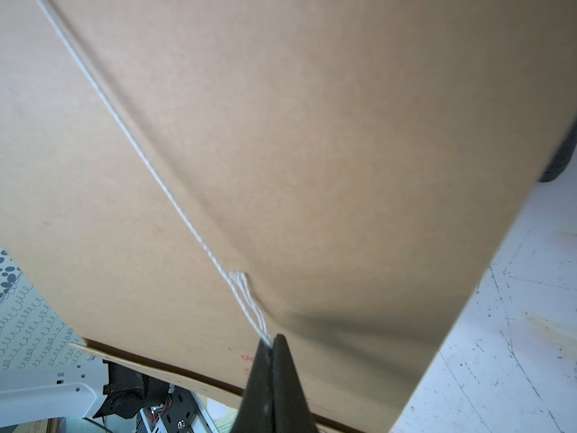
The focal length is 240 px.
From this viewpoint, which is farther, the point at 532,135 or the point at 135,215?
the point at 135,215

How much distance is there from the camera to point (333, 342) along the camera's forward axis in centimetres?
10.0

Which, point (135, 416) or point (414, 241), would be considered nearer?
point (414, 241)

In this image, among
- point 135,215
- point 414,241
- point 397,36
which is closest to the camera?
point 397,36

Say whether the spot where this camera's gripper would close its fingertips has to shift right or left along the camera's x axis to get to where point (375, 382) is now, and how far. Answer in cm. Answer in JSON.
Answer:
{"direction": "right", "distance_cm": 4.4}

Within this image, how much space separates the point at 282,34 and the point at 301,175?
0.027 metres

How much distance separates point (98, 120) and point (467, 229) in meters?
0.100

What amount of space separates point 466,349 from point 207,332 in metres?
0.341

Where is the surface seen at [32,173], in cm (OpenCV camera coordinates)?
(-10.0, -1.6, 8.6)

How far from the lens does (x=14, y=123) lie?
74mm

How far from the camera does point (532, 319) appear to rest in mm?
308

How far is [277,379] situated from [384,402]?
0.238ft

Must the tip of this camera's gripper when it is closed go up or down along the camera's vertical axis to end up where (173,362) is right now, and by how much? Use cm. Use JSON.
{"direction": "down", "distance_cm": 4.2}

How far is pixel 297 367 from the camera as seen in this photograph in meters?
0.116

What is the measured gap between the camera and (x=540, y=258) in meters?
0.325

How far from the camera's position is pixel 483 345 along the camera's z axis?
317mm

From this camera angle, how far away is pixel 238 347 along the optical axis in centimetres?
12.4

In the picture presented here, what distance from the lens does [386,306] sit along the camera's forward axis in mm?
81

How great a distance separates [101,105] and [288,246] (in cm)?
6.5

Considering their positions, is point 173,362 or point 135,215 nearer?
point 135,215

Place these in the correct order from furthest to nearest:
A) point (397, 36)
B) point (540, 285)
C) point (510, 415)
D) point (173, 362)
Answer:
1. point (540, 285)
2. point (510, 415)
3. point (173, 362)
4. point (397, 36)

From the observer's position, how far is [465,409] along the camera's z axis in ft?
0.991

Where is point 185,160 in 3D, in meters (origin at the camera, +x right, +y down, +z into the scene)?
(-0.029, -0.015, 0.065)

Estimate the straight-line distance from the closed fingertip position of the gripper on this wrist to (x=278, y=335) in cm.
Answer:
1.0

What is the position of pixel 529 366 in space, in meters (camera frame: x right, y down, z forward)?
(0.265, 0.155, 0.294)

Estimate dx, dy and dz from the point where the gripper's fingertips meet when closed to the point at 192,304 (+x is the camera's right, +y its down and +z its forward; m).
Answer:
(-0.038, -0.011, 0.015)
